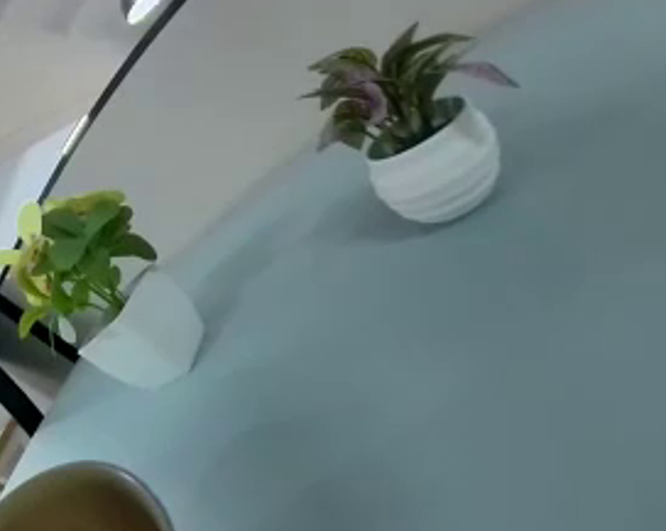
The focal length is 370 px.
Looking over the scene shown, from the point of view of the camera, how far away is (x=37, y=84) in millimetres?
3223

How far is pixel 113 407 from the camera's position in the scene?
0.274 meters

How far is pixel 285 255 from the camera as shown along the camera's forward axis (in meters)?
0.284

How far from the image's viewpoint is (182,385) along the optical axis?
228mm

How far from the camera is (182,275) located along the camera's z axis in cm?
44.8

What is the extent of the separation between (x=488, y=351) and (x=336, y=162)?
27.9cm

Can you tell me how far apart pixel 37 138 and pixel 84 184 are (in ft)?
11.929

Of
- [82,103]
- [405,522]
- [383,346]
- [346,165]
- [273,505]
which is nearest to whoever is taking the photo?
[405,522]

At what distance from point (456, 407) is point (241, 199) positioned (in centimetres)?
46.9

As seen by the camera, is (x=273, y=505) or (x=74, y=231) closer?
(x=273, y=505)

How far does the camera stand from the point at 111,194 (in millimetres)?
215

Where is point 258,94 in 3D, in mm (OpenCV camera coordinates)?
(-80, -216, 466)

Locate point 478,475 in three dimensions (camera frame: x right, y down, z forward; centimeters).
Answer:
(4.3, 5.3, 9.3)

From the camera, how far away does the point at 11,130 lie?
269.9cm

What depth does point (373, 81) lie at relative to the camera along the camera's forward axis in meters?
0.163

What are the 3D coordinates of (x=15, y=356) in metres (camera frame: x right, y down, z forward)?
(-0.778, 0.180, 0.674)

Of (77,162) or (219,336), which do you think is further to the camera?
(77,162)

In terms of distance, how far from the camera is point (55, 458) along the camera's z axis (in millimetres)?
280

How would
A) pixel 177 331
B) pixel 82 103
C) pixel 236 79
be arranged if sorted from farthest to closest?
1. pixel 82 103
2. pixel 236 79
3. pixel 177 331

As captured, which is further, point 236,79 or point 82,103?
point 82,103

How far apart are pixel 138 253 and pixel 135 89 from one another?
343mm

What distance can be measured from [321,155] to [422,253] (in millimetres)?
268

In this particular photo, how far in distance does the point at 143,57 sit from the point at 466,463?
20.96 inches
